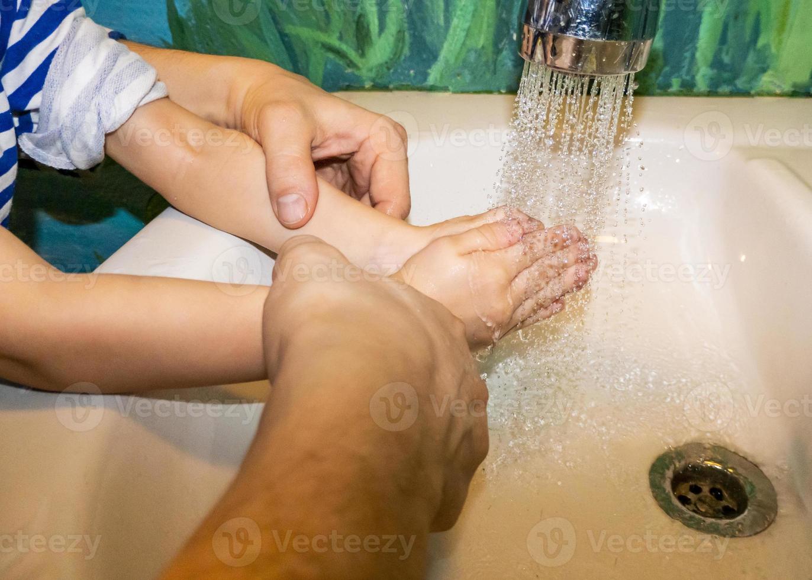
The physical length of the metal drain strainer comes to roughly 70 mm.
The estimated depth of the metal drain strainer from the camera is 525 mm.
